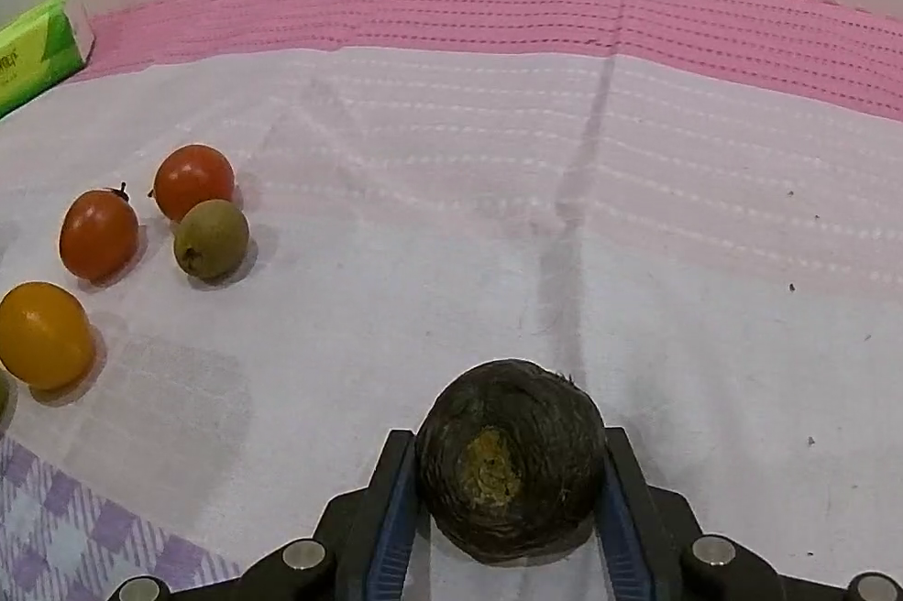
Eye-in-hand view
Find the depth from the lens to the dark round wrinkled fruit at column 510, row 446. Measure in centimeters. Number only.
11
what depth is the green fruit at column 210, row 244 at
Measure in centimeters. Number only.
16
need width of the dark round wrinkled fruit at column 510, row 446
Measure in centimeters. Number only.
4
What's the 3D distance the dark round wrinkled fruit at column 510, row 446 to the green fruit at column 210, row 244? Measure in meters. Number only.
0.12
